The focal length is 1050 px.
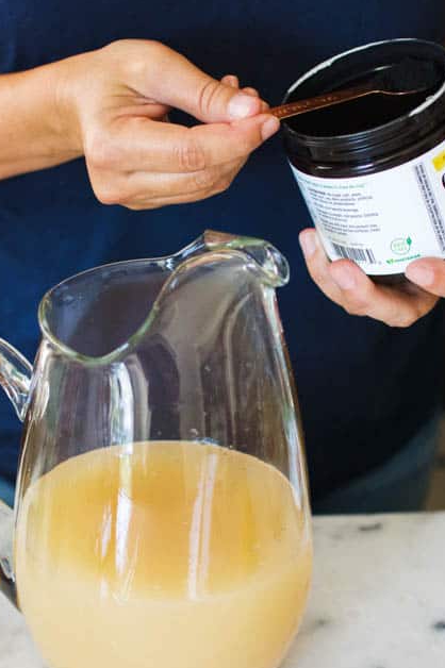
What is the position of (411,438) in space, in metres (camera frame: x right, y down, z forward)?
(0.17, 0.10, 0.97)

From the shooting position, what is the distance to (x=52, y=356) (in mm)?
493

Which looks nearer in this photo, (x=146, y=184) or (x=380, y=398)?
(x=146, y=184)

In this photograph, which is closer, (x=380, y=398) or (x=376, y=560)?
(x=376, y=560)

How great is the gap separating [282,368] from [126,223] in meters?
0.30

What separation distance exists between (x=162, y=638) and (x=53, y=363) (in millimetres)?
137

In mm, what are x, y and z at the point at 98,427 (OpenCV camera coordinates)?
(-58, 44, 493)

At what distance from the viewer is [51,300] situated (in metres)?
0.51

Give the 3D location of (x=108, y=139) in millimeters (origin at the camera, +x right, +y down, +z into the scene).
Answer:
(-67, -113, 609)

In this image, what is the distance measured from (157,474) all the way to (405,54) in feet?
0.99

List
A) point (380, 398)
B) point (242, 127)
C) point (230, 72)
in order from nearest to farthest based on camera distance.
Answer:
point (242, 127)
point (230, 72)
point (380, 398)

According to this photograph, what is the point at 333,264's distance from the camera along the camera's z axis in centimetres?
63

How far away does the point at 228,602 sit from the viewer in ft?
1.59

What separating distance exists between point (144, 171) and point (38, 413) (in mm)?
175

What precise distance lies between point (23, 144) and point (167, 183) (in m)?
0.15

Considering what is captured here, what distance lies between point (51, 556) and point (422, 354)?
553 millimetres

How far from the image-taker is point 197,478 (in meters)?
0.49

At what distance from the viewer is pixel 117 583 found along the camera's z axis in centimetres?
48

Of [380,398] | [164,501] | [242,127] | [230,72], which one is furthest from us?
[380,398]

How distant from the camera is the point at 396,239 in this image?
578 mm

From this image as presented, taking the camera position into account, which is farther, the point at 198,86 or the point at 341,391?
the point at 341,391

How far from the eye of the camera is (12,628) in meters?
0.60

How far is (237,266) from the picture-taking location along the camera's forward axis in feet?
1.68
